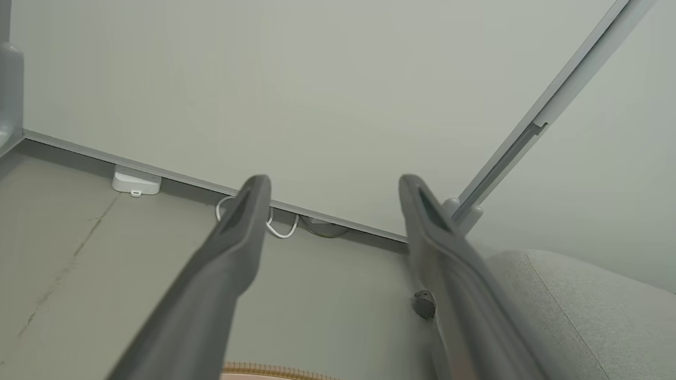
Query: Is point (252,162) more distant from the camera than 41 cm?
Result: Yes
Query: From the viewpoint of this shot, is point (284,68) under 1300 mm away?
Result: Yes
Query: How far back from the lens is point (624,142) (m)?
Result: 0.812 m
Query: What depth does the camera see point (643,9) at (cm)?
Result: 61.2 cm
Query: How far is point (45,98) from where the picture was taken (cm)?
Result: 63.0 cm
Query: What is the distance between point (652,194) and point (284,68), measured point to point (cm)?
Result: 105.8 cm
